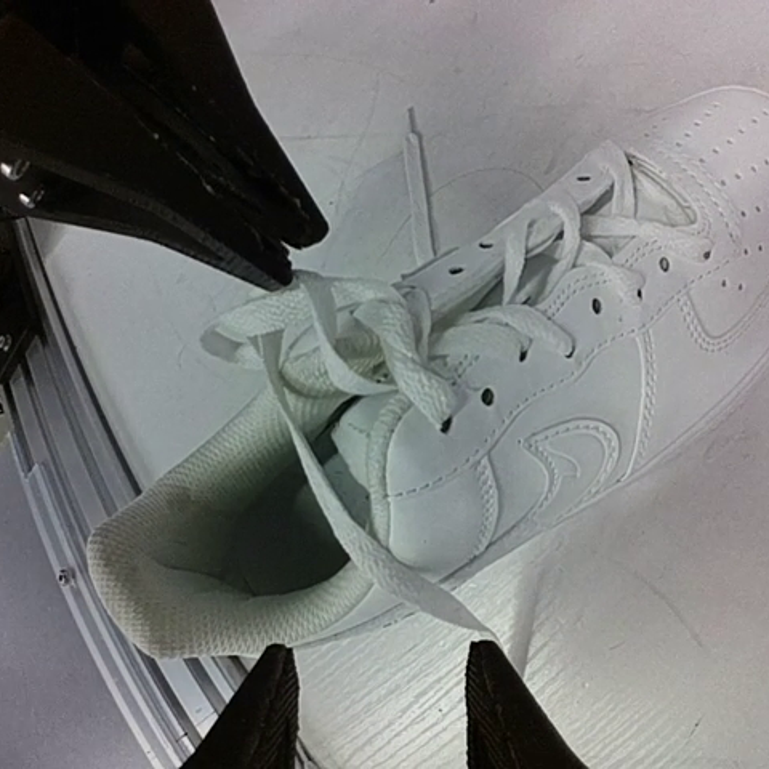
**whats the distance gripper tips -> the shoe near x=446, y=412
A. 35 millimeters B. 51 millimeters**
B. 51 millimeters

